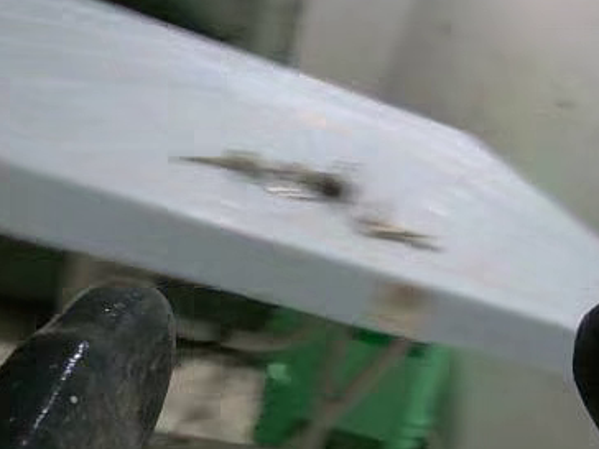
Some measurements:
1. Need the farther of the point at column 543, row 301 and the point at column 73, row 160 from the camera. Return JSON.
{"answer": "point at column 543, row 301"}
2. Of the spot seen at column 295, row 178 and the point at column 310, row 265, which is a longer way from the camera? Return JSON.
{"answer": "spot seen at column 295, row 178"}
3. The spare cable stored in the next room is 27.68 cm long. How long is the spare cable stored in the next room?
The spare cable is 27.68 cm long.
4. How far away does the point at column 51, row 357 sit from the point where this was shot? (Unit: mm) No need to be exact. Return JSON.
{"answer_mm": 73}
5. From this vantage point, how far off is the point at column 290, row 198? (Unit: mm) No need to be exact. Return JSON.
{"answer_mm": 500}
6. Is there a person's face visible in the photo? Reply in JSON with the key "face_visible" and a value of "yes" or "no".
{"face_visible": "no"}
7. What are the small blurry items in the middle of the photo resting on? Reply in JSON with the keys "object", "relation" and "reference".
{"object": "small blurry items", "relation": "on", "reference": "pale flat surface"}
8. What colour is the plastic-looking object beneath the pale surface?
Green
